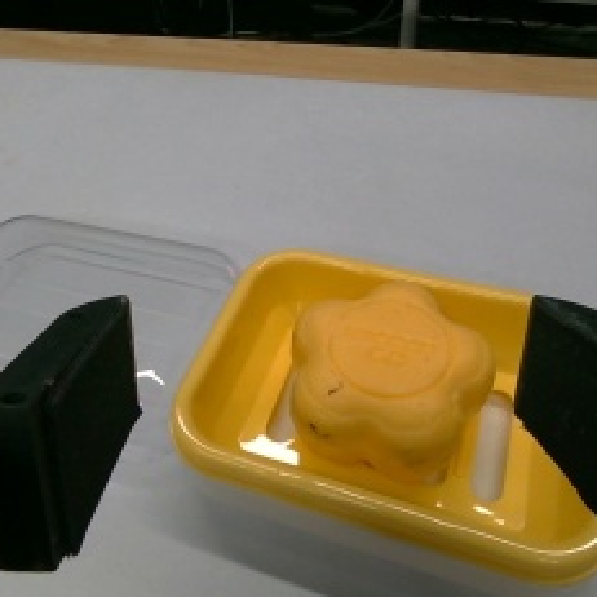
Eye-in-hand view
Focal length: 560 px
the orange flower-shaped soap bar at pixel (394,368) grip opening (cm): 5.9
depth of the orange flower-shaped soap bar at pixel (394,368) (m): 0.165
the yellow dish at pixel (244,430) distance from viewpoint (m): 0.196
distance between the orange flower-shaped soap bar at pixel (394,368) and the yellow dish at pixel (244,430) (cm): 6.1
